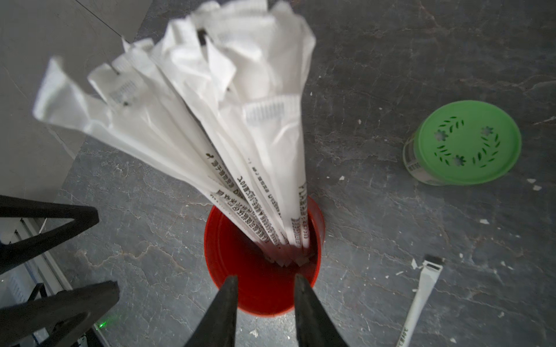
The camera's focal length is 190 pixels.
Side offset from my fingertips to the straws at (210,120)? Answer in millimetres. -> 22 left
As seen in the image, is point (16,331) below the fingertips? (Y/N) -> Y
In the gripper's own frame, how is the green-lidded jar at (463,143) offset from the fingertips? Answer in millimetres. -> 165 right, 36 up and 97 forward
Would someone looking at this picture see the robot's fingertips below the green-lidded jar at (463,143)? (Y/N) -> Y
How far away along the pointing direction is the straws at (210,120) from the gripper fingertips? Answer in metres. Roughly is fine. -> 0.01
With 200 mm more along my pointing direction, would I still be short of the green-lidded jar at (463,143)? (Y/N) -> N
